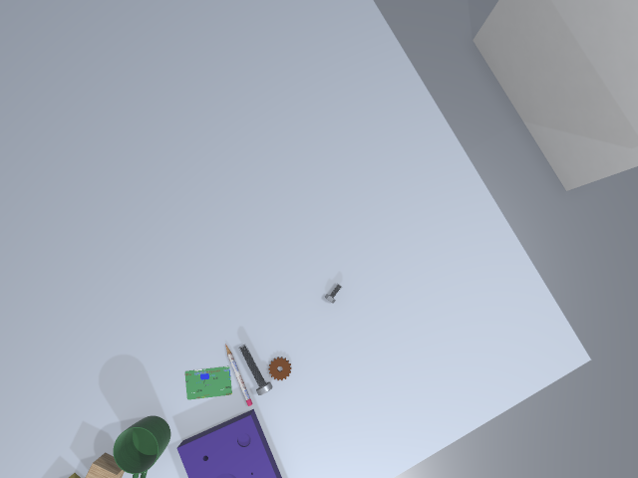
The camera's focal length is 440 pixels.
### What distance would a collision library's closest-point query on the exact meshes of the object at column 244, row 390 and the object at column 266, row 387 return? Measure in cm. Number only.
1.9

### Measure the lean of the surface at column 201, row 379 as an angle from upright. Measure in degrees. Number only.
90

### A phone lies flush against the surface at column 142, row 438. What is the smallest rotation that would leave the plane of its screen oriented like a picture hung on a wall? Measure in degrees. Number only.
90

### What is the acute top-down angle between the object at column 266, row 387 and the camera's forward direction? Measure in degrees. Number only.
32

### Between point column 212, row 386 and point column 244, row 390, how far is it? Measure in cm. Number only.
6.3

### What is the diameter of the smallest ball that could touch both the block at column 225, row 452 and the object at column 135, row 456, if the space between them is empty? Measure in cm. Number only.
2.1

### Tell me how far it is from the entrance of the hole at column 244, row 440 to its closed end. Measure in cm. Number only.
0.5

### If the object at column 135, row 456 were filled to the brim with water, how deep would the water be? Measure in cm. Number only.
7.0

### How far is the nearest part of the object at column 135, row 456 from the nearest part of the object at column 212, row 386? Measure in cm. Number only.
5.7

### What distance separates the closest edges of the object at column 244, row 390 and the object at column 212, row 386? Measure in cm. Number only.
0.7

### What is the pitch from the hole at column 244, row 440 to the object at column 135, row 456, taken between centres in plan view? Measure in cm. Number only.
18.0

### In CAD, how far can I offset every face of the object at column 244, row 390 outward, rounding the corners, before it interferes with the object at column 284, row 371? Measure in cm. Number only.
5.1

